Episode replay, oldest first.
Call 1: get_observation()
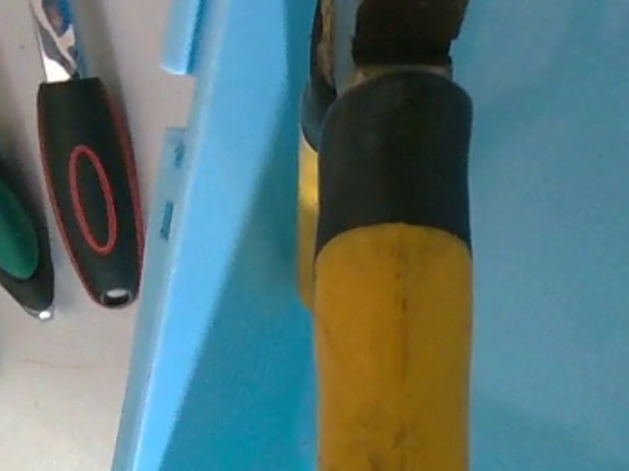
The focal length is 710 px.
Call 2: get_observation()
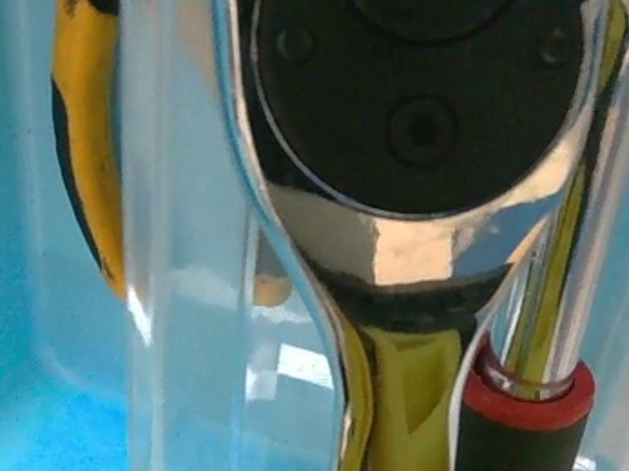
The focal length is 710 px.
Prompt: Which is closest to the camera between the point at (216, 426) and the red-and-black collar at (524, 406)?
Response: the red-and-black collar at (524, 406)

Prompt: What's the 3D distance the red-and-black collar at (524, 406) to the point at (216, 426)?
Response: 14.2 cm

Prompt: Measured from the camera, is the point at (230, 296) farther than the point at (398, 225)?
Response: yes

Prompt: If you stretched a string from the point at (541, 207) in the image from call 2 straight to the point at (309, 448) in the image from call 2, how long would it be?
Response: 15.8 cm

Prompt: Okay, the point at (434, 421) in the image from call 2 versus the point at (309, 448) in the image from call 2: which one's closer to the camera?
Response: the point at (434, 421) in the image from call 2

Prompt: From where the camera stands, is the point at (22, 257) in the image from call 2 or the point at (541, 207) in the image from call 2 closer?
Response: the point at (541, 207) in the image from call 2

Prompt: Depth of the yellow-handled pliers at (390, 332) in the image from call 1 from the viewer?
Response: 6.0 cm

